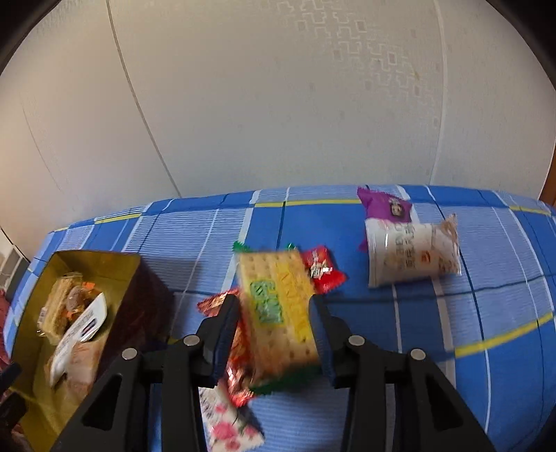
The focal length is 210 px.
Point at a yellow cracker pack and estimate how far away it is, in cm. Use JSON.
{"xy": [278, 309], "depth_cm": 12.4}
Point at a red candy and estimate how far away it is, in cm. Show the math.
Location: (323, 271)
Edges: (308, 275), (335, 263)
Size in pixels = sqrt((335 - 308)^2 + (275 - 263)^2) = 30 px
True size: about 2.2 cm
Distance = focal length * true size / size in pixels = 210 * 2.2 / 30 = 15.4 cm
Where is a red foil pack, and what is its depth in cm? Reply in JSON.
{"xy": [240, 376], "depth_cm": 10.8}
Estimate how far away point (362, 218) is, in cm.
18.8
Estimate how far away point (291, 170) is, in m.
0.27
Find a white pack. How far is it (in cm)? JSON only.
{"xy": [410, 254], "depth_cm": 13.0}
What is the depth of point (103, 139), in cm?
24.2
